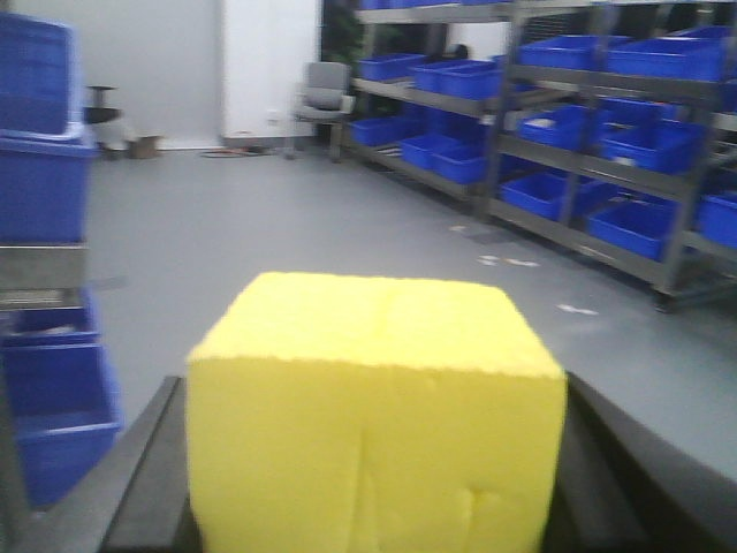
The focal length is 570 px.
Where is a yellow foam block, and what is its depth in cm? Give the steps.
Pixel: (381, 346)
Endpoints: (185, 412), (564, 412)
Apparent size = 564 - 185 = 379 px
True size: about 5.1 cm
Distance from the camera = focal length * true size / apparent size = 570 * 5.1 / 379 = 7.7 cm
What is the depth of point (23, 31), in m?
0.964
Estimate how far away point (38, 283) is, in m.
0.835
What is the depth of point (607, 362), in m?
2.070
